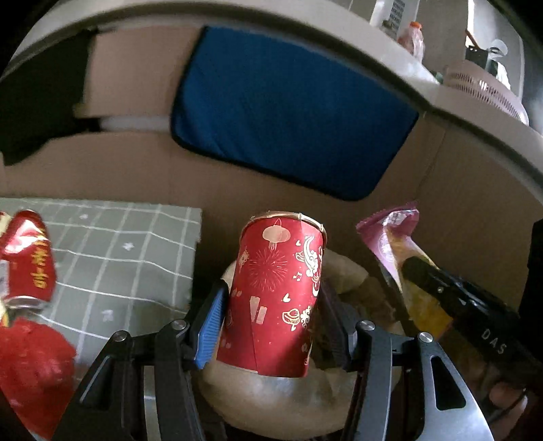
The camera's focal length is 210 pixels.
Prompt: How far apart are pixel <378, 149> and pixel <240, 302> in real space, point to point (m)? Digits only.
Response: 0.337

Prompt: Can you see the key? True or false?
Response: False.

